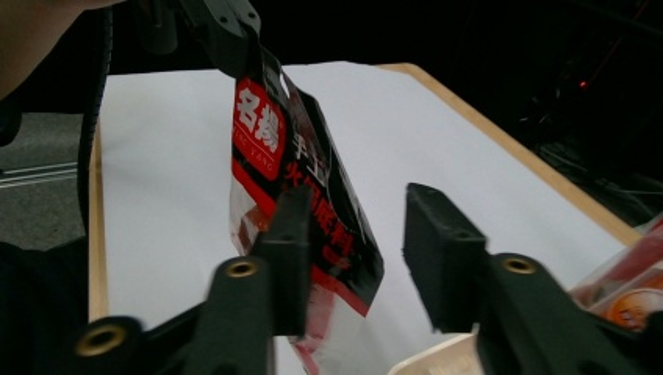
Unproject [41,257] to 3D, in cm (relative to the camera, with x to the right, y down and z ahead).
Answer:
(-30.2, 7.1, 35.2)

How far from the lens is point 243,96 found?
149mm

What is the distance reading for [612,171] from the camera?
67.35 inches

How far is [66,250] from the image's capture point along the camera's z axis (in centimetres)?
37.0

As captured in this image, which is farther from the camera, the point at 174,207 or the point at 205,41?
the point at 174,207

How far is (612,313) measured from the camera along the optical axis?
189mm

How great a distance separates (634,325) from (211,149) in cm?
39.0

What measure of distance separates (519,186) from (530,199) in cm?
2.2

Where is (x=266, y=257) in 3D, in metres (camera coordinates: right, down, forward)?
(-0.014, 0.015, 0.073)

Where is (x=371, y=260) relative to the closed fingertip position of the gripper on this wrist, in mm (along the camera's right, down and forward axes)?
(7, 19, 18)

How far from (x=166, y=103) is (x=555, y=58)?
1.567 m

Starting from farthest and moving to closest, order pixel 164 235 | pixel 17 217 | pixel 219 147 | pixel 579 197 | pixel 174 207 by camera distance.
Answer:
pixel 17 217, pixel 579 197, pixel 219 147, pixel 174 207, pixel 164 235

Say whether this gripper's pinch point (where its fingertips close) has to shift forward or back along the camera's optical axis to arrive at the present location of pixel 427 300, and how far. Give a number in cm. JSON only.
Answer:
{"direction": "back", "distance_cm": 2.7}

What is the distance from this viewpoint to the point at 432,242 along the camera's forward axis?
80 mm

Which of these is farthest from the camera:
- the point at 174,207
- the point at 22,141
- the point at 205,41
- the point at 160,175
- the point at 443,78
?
the point at 443,78

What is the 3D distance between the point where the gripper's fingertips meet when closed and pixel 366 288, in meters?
0.040

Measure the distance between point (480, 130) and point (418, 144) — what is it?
0.472 feet

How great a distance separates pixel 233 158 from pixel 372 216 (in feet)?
0.717

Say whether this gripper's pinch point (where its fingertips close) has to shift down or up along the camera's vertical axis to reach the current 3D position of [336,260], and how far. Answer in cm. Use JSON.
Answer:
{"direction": "down", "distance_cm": 1.9}

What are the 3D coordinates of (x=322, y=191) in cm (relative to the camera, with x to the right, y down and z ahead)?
(-0.3, 0.1, 13.7)

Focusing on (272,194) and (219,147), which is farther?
(219,147)

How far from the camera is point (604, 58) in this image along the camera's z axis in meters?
1.655

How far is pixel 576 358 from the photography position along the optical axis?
0.156ft

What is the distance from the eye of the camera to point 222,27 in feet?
0.415

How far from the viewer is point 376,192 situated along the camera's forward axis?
386mm

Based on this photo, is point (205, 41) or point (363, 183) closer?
point (205, 41)
